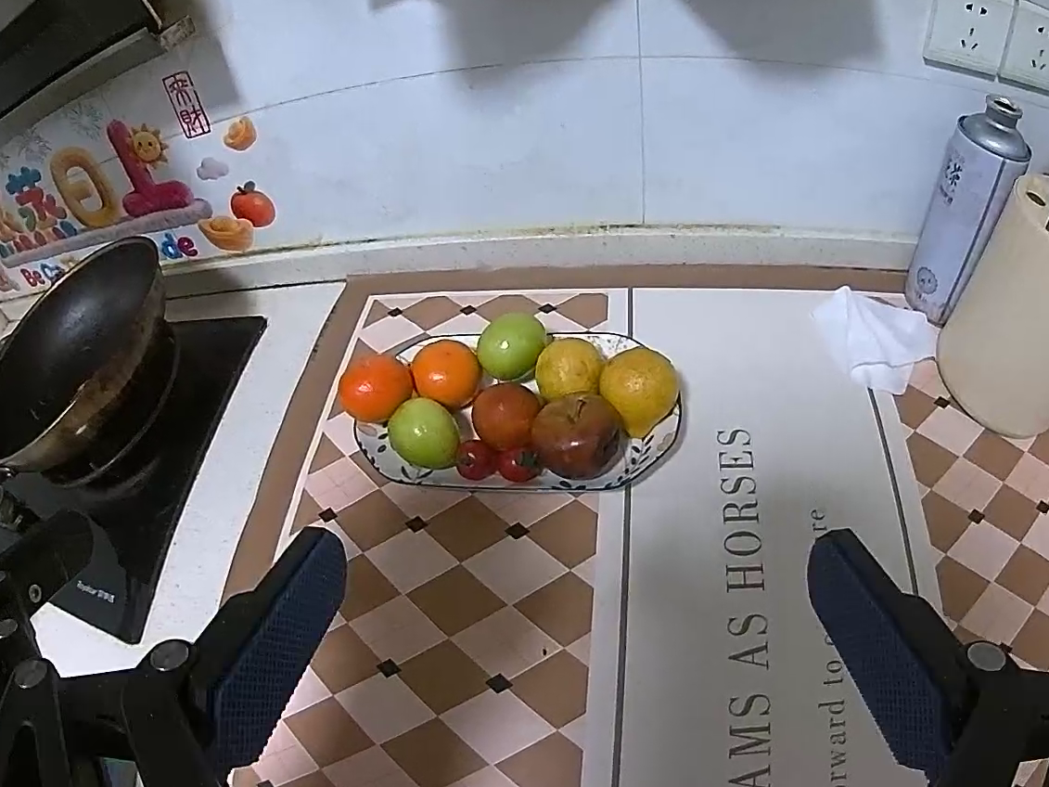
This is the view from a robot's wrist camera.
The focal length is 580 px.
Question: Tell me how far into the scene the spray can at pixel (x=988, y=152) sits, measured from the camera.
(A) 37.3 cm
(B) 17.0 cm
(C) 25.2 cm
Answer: A

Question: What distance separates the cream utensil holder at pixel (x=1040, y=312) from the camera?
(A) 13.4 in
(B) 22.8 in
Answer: A

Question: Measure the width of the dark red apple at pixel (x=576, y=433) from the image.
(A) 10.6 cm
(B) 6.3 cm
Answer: B

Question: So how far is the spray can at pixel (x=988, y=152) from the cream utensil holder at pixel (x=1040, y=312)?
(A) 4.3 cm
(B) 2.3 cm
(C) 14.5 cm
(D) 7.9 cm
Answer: C

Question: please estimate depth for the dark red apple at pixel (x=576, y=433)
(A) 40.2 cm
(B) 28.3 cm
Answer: A

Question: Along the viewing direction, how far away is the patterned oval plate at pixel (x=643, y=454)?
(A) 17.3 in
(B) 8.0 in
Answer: A

